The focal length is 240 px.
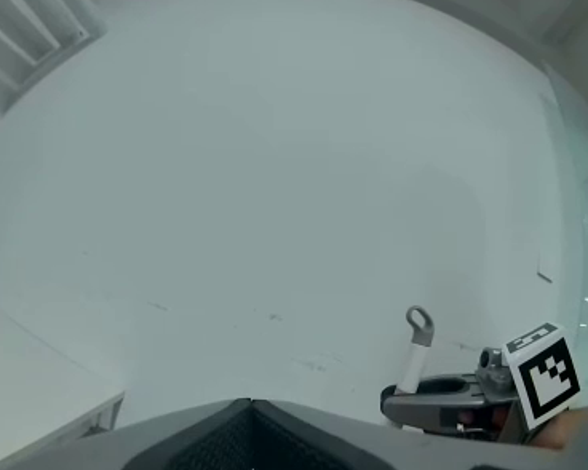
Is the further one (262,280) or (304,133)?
(304,133)

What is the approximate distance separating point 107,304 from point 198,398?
349mm

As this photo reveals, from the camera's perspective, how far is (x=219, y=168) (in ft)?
1.999

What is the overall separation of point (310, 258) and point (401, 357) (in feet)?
1.066

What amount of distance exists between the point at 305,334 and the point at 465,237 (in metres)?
0.497

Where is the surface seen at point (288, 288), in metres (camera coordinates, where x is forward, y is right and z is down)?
(0.539, -0.011, 0.121)

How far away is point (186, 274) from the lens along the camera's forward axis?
533 mm

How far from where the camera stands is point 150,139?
2.070 feet

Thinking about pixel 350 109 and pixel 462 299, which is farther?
pixel 350 109

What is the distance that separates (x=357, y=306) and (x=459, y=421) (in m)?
0.381

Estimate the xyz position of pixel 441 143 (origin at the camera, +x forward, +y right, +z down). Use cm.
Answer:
(67.2, 43.3, -27.8)

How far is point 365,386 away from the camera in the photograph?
0.494 m

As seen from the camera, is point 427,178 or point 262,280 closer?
point 262,280

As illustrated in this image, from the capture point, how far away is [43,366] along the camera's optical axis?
353 mm

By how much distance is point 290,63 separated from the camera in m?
0.723

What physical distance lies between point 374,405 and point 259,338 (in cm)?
32.6

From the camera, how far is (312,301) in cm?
53.5

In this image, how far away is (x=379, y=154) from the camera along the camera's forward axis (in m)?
0.644

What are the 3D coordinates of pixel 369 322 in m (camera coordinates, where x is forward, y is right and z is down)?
(0.532, 0.181, 0.196)

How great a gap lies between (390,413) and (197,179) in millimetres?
622

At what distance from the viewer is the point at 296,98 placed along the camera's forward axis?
0.681 metres
